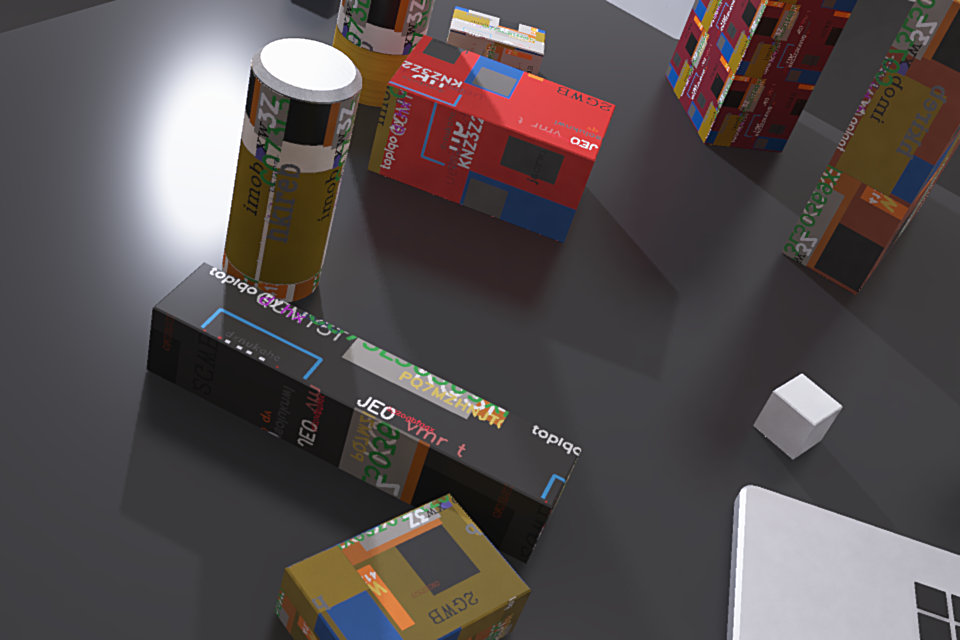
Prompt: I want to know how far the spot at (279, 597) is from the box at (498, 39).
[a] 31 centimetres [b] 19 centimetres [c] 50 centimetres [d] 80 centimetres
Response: c

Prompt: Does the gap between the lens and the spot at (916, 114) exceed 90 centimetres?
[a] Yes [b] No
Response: b

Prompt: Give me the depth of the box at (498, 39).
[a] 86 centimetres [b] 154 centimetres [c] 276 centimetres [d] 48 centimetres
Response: a

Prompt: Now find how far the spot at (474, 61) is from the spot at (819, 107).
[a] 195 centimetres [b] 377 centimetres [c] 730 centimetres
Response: a

